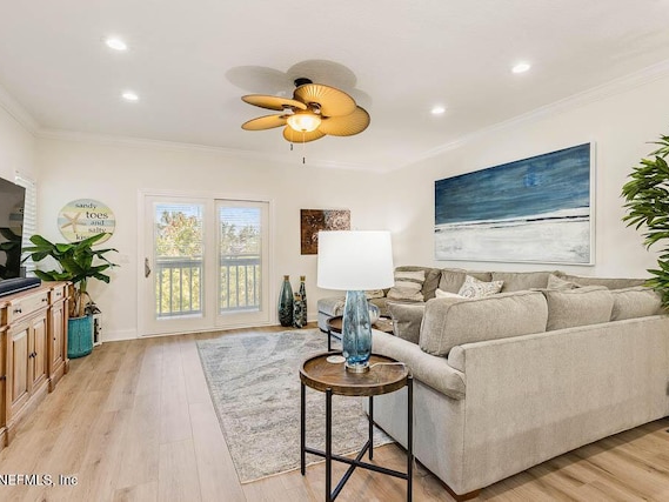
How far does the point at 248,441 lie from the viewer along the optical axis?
2244mm

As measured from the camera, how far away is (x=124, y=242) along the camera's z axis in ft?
15.0

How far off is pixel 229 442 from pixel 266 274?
3359 millimetres

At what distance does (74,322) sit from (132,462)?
8.39 feet

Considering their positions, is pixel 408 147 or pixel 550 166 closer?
pixel 550 166

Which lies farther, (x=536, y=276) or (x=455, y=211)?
(x=455, y=211)

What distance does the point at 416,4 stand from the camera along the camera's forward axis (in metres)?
2.11

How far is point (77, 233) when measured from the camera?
434 cm

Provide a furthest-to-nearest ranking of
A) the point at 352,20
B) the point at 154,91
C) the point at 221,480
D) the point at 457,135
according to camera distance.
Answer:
1. the point at 457,135
2. the point at 154,91
3. the point at 352,20
4. the point at 221,480

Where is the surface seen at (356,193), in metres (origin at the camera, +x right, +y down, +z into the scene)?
(0.38, -1.00, 6.18)

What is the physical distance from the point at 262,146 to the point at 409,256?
2.82m

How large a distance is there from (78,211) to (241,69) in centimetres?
303

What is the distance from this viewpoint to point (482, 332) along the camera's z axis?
1784 millimetres

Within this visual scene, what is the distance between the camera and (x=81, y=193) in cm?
438

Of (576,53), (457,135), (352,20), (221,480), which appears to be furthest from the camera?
(457,135)

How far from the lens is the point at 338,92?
254cm

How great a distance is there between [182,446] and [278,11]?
2744 mm

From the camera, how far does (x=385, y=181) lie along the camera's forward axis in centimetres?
637

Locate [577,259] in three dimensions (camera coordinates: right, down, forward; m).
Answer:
(2.33, 0.08, 3.47)

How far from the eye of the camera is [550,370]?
6.26 feet

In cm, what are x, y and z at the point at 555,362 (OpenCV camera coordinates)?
(117, 59, 192)

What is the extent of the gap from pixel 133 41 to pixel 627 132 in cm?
403

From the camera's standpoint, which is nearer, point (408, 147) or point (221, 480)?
point (221, 480)
